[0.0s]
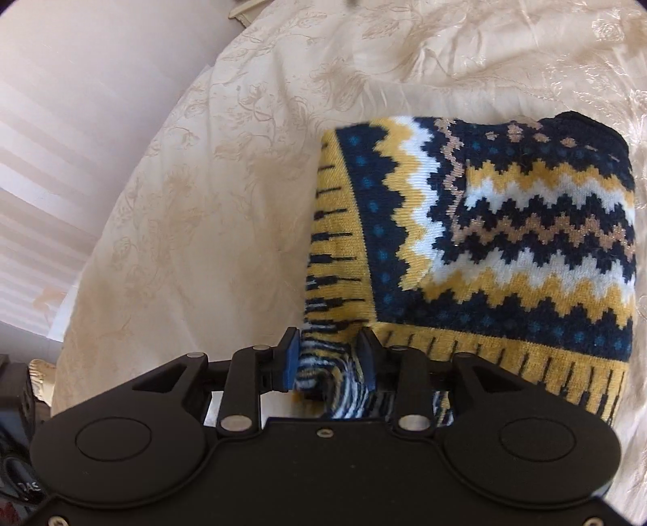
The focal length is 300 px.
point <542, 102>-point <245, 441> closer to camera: point <245, 441>
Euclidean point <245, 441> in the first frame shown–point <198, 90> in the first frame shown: 588mm
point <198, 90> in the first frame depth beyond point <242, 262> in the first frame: 193mm
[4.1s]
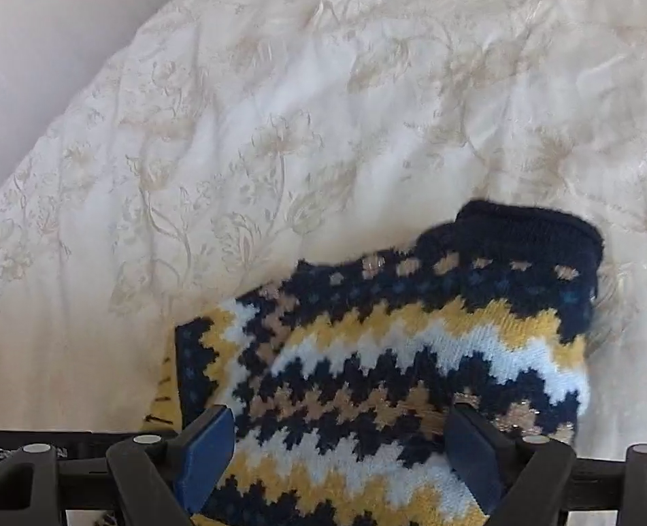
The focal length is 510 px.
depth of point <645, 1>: 274mm
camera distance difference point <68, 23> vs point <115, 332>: 973mm
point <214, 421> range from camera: 117mm
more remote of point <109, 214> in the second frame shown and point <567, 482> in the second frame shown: point <109, 214> in the second frame shown
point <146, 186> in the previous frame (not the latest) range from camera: 384mm
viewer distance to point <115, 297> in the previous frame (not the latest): 342mm
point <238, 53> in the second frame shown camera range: 529mm
